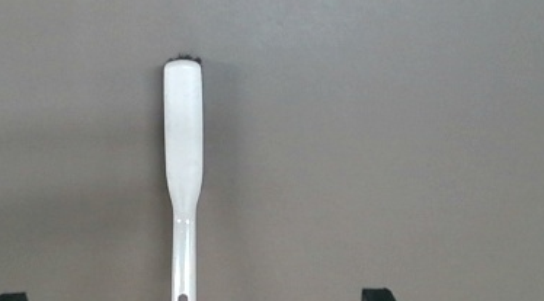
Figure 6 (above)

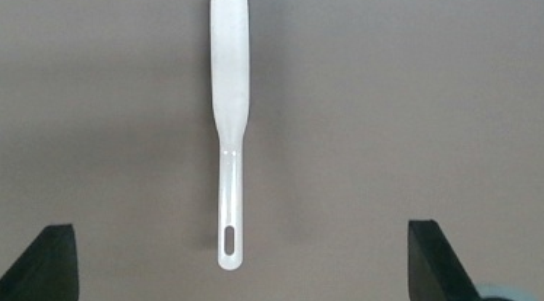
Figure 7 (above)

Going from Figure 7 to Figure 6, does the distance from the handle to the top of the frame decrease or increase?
increase
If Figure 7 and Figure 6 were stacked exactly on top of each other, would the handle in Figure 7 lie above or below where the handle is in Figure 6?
above
